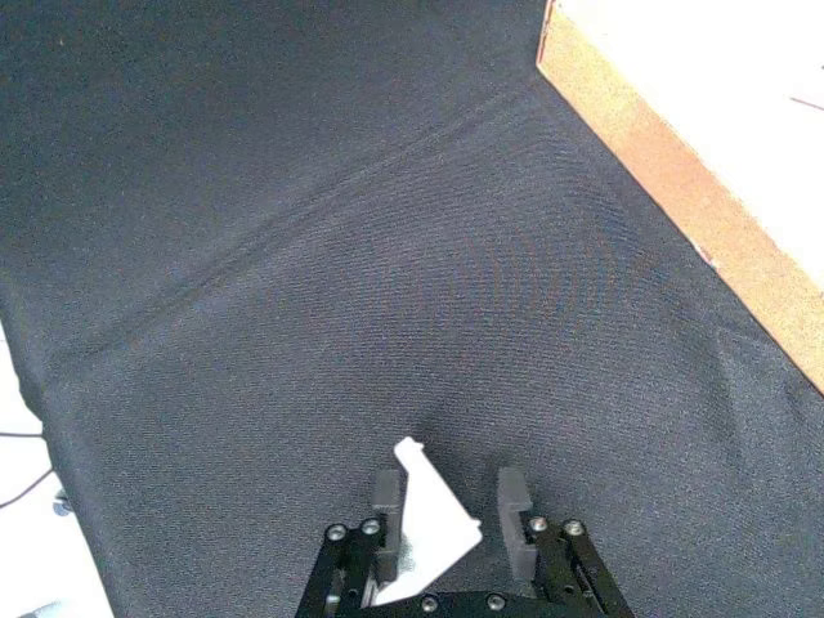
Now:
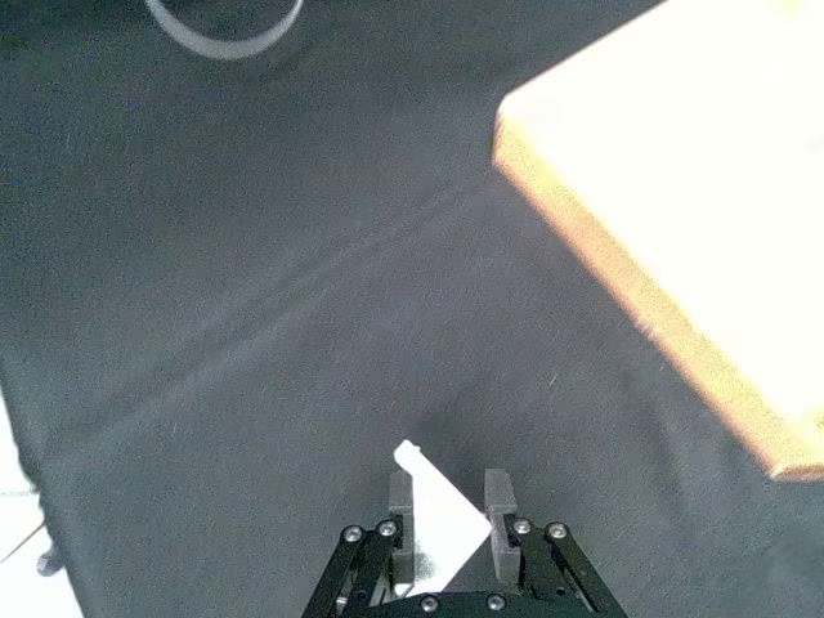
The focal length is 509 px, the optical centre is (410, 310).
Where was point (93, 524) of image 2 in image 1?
[98, 456]
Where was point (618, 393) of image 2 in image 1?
[678, 325]
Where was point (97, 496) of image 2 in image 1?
[101, 427]
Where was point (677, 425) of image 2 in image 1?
[744, 362]
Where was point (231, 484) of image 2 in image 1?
[245, 417]
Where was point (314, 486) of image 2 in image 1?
[336, 420]
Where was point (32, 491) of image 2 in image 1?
[33, 420]
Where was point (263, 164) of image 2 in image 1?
[277, 67]
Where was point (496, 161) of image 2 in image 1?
[542, 65]
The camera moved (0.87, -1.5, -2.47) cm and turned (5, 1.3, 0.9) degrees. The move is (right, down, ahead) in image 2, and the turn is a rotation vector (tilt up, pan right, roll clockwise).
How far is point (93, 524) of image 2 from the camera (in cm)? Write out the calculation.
Same point in image 1: (98, 456)
Lens distortion: small
Without the rotation = (98, 456) rotated by (-5, -1.3, -0.9) degrees = (75, 513)
Shift in x = 75 - 93 = -18 px
Pixels from centre = 75 - 410 = -335 px
Depth = (focal length * move right - pixels from centre * move ahead) / shift = (509 * 0.87 - (-335) * (-2.47)) / (-18) = (442.83 - 827.45) / (-18) = -384.62 / (-18) = 21.4 cm
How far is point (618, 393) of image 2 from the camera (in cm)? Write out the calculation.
Same point in image 1: (678, 325)
Lens distortion: small
Without the rotation = (678, 325) rotated by (-5, -1.3, -0.9) degrees = (666, 365)
Shift in x = 666 - 618 = 48 px
Pixels from centre = 666 - 410 = 256 px
Depth = (focal length * move right - pixels from centre * move ahead) / shift = (509 * 0.87 - 256 * (-2.47)) / 48 = (442.83 - (-632.32)) / 48 = 1075.15 / 48 = 22.4 cm
